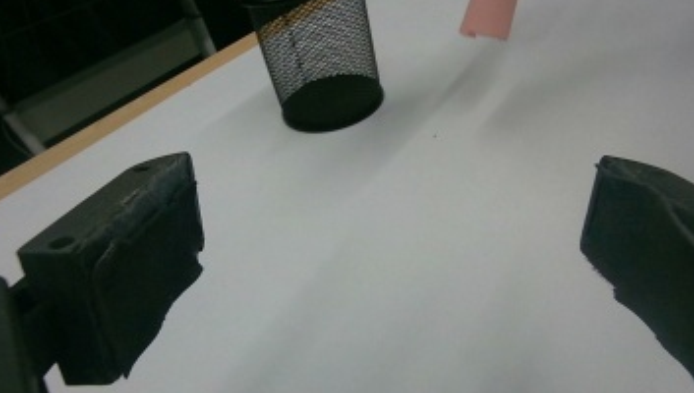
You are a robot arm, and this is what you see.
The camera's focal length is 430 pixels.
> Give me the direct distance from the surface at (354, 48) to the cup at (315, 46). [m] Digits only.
0.027
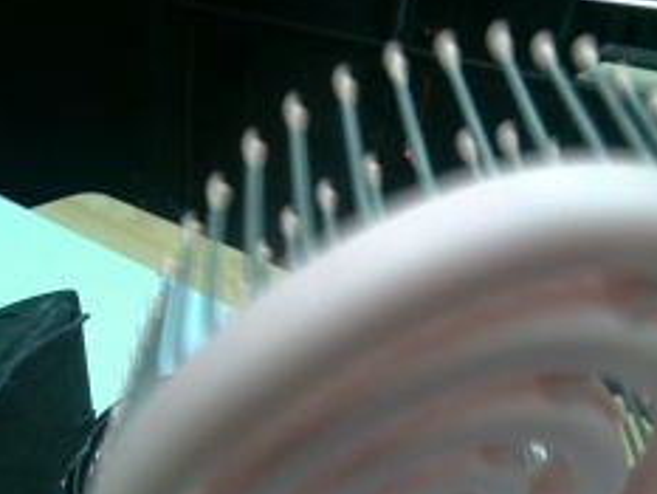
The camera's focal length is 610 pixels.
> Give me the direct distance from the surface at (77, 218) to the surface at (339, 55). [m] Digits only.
0.703
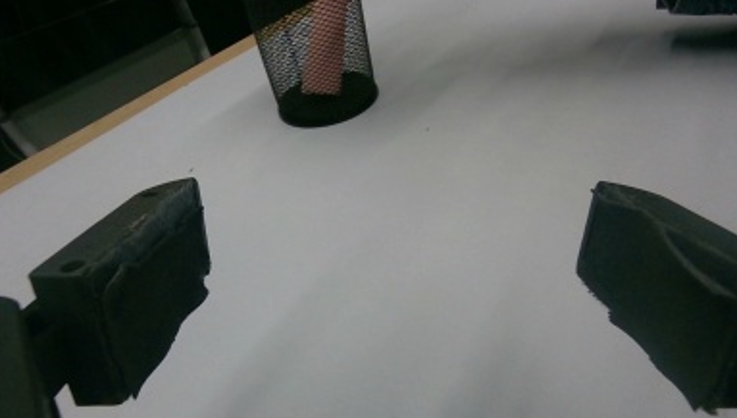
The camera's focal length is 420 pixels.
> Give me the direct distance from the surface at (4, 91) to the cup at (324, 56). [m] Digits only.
1.608
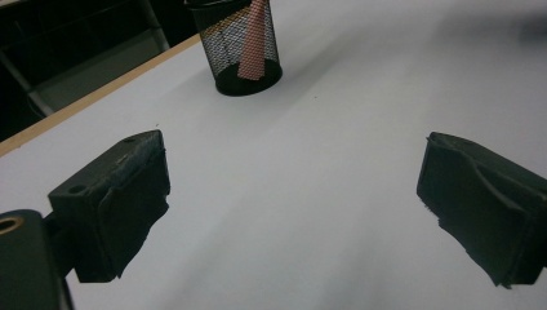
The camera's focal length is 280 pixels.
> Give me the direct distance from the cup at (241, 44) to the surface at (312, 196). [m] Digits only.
0.178
